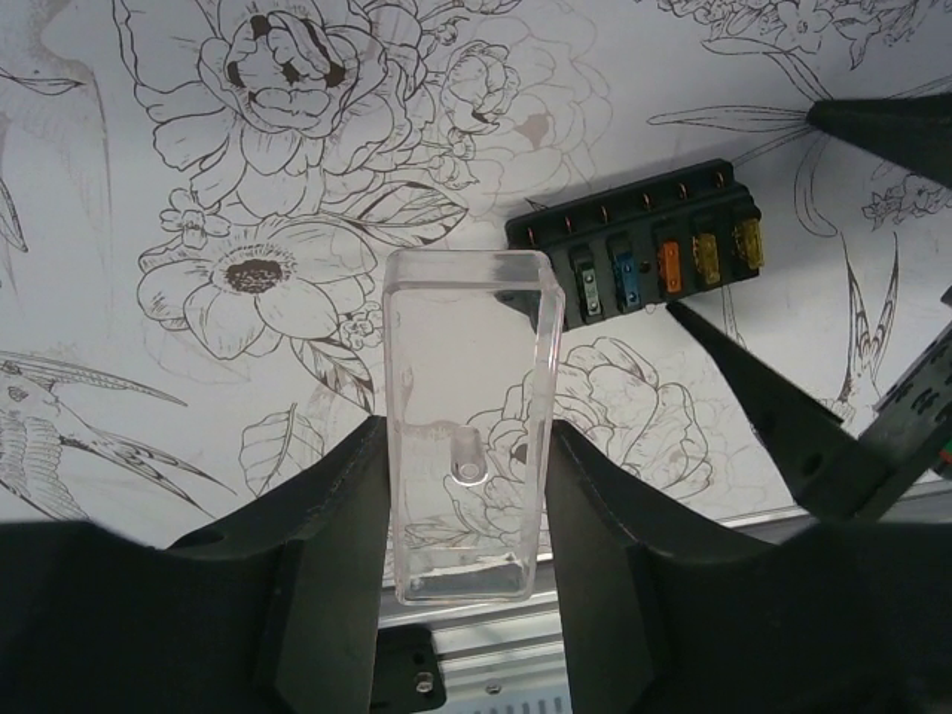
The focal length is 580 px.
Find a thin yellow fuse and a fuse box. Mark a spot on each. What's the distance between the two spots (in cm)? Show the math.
Thin yellow fuse: at (705, 244), depth ≈ 22.0 cm
Fuse box: at (673, 237), depth ≈ 22.2 cm
Offset in the image plane ≈ 1.2 cm
Depth offset = 22.2 - 22.0 = 0.2 cm
Distance = √(offset in the image plane² + depth offset²) = √(1.2² + 0.2²) = 1.2 cm
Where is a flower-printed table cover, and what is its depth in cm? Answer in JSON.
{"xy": [219, 164], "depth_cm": 22.2}
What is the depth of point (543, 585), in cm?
34.4
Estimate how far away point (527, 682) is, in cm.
37.8
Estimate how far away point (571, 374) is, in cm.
27.8
